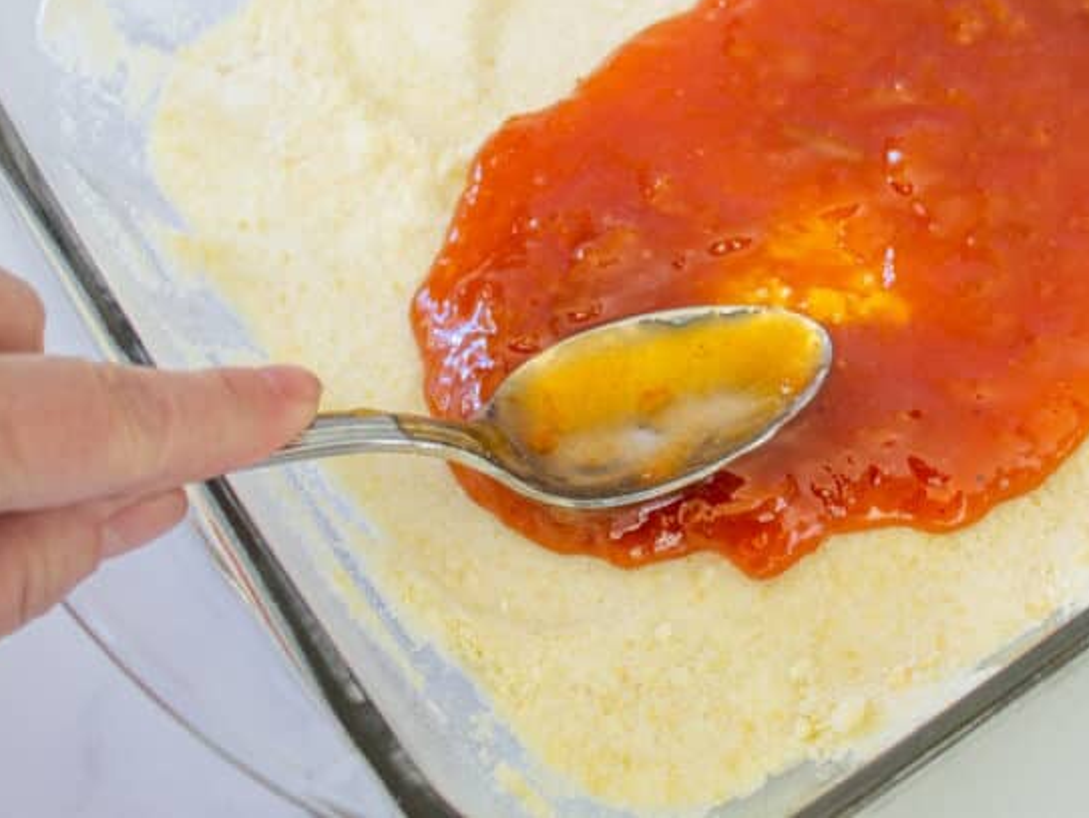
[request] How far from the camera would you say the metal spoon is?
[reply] approx. 572 millimetres
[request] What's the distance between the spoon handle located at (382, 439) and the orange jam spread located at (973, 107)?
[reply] approx. 147 millimetres
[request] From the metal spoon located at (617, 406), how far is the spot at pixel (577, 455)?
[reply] approx. 12 millimetres
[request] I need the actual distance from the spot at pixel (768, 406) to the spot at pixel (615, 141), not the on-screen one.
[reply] approx. 75 millimetres
